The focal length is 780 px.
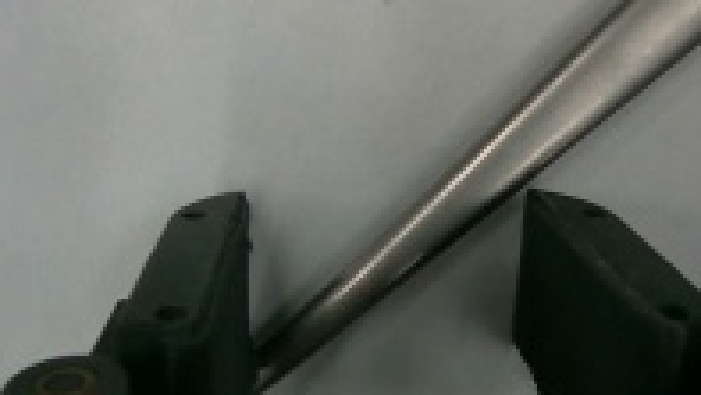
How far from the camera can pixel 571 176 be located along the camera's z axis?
0.107 metres

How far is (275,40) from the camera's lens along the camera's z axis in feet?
0.344

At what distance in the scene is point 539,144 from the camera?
0.105 m

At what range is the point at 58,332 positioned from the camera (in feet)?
0.359

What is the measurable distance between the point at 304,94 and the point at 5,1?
1.69 inches

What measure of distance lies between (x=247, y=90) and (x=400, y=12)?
2.3 centimetres

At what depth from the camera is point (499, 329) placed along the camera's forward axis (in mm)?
110

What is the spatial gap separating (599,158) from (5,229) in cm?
8.4

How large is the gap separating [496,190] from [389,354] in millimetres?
28

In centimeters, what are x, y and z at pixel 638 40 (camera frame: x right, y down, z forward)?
(3.8, -2.1, 10.3)

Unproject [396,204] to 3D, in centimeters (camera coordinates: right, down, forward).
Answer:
(0.6, 0.1, 10.7)

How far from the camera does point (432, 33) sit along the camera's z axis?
4.13 inches

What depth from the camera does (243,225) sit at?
9.9cm

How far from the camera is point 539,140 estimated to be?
10.5cm

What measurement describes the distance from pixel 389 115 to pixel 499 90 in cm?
1.5

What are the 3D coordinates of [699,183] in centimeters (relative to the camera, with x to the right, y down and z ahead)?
(4.8, -0.2, 10.7)

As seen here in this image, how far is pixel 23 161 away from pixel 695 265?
95 millimetres

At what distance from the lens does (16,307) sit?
0.109 m
